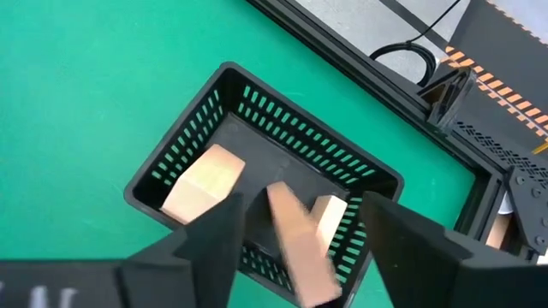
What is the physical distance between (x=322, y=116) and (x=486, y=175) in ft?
0.54

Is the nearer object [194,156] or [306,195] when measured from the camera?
[194,156]

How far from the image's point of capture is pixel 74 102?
8.30 inches

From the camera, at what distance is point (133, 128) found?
21.6 centimetres

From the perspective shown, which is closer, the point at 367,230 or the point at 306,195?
the point at 367,230

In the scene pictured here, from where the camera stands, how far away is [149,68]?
8.97 inches

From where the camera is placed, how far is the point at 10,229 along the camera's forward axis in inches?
7.33

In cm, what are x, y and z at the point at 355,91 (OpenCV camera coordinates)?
(7.7, -6.1, 26.4)

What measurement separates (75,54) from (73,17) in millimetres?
33

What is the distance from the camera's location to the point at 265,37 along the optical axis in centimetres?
25.6

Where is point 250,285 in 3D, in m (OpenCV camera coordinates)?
(-0.019, 0.099, 0.210)

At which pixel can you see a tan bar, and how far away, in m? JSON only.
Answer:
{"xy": [299, 244], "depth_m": 0.184}

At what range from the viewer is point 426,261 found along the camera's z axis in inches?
2.58

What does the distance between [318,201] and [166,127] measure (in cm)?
13.6

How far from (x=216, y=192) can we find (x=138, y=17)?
18.1 cm

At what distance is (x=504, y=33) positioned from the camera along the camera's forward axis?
60.41 inches

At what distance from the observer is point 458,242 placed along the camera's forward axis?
0.211 ft

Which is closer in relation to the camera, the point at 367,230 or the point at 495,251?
the point at 495,251
